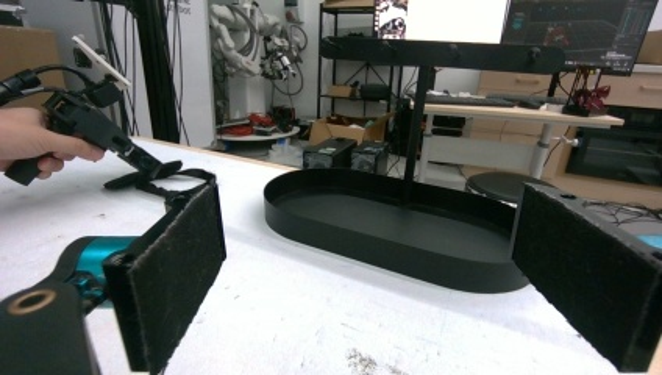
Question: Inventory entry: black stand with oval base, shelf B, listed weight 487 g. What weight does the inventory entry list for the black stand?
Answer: The inventory entry lists a weight of 487 g.

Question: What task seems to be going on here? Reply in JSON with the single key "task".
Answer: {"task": "Someone seems to be handling a device with a hand grip at a white table, while a gripper faces an empty black stand, perhaps to put something on it or hang something from it."}

Question: Length of the straight line joining the black oval tray at (x=391, y=227) and the spot at (x=27, y=177) (inches)?
Answer: 16.0in.

Question: Let me know the depth of the spot at (x=489, y=53). I need it in inches.
Answer: 12.4in.

Question: Distance of the spot at (x=186, y=336) from the lens (inches)?
Answer: 8.8in.

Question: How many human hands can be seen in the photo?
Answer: One human hand can be seen, at the left edge.

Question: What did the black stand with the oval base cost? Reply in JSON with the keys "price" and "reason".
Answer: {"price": null, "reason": "The photo can't show what the stand cost."}

